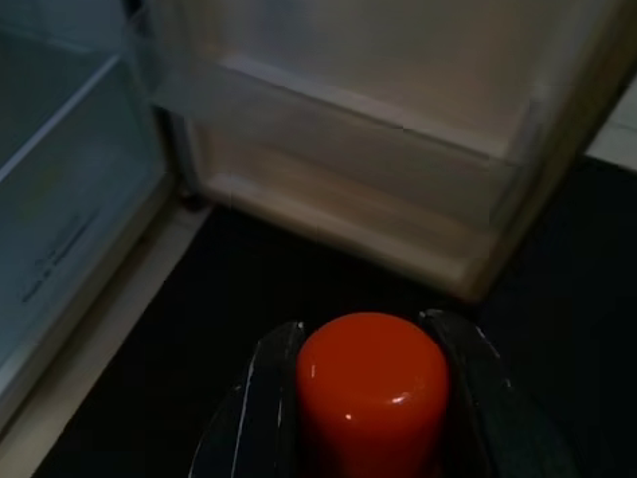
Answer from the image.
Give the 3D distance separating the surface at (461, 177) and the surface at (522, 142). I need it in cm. 5.3 cm
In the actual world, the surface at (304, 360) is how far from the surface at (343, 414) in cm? 1.1 cm
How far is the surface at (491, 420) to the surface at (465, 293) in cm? 45.5 cm
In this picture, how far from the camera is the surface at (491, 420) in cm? 6.9 cm
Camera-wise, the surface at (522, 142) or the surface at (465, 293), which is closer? The surface at (522, 142)
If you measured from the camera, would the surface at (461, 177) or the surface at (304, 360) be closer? The surface at (304, 360)
